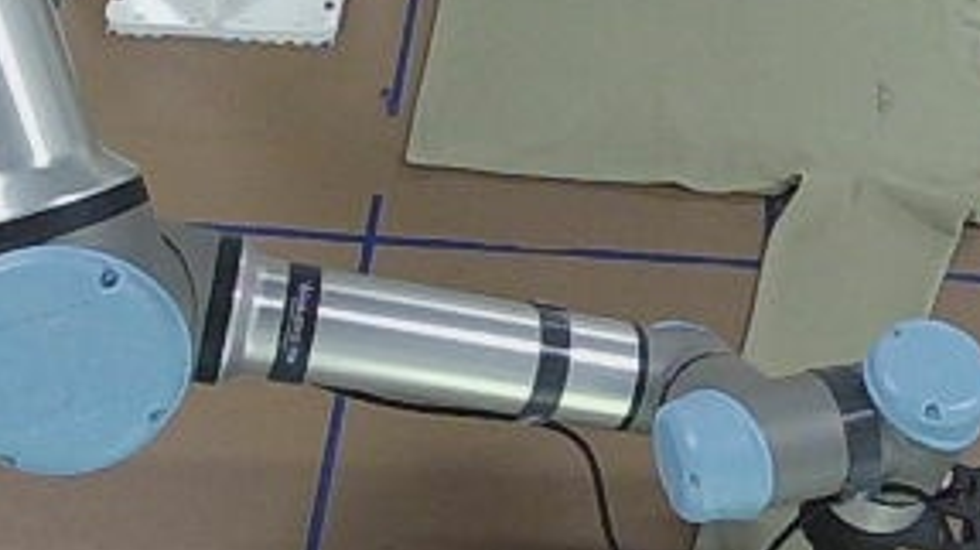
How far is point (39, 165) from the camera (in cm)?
59.5
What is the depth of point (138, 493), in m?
1.094
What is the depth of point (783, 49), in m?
1.395
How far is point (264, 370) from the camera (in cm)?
78.3
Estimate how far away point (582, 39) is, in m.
1.416
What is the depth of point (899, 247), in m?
1.247
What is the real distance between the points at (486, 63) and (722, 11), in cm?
28.1
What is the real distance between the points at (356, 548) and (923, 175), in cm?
67.8
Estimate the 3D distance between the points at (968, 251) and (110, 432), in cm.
90.4
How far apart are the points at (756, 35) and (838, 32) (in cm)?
9.2
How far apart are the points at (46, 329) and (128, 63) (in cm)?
88.4
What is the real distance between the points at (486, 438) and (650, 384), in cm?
32.6
